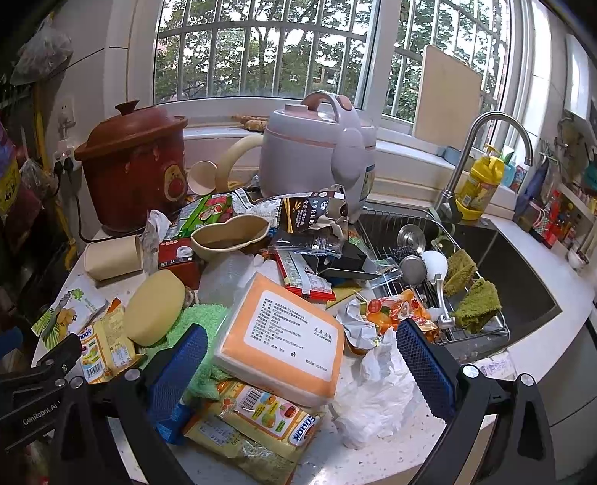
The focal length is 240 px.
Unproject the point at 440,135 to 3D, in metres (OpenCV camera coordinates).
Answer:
(0.481, -0.375, 0.639)

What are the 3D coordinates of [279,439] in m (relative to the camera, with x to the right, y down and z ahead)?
(-0.016, 0.163, 0.144)

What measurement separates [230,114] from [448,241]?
63.9cm

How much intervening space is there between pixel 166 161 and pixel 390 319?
0.409 m

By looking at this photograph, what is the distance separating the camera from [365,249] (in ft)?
1.244

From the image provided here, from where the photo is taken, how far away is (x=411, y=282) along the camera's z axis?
1.453ft

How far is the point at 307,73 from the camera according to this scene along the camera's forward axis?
2.113ft

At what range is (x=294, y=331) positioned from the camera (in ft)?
0.625

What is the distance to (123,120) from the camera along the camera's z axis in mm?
268

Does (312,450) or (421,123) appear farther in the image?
(421,123)

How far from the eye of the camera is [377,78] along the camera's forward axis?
524 mm

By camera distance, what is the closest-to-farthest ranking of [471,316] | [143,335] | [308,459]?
[308,459], [143,335], [471,316]

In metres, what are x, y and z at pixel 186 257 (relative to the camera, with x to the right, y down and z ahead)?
(-0.135, 0.017, 0.261)

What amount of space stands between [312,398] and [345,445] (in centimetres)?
7.0

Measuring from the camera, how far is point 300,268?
267 millimetres

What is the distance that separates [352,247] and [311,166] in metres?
0.134

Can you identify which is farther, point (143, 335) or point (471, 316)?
point (471, 316)

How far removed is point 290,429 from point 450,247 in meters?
0.528

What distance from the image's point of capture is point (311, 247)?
27.8cm

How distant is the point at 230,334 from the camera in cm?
16.1

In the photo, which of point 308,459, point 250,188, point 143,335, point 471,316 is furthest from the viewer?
point 250,188

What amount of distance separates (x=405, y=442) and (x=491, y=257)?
29.52 inches

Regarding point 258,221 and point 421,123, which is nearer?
point 258,221
